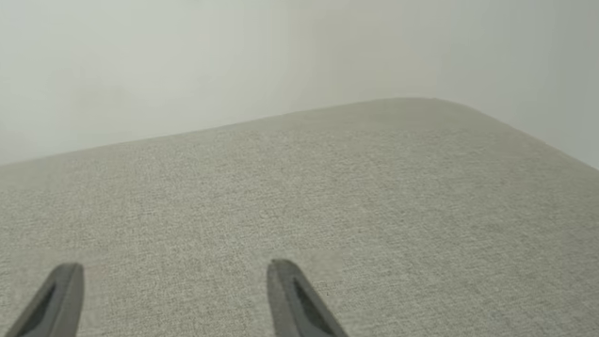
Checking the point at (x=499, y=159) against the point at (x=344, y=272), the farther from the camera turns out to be the point at (x=499, y=159).
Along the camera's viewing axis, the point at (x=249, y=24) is 59.0 centimeters out.
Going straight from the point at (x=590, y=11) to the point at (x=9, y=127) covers 76.8 centimeters.
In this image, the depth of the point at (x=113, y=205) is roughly 28.8 centimeters.
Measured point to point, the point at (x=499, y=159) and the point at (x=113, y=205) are 27.2 centimeters apart.
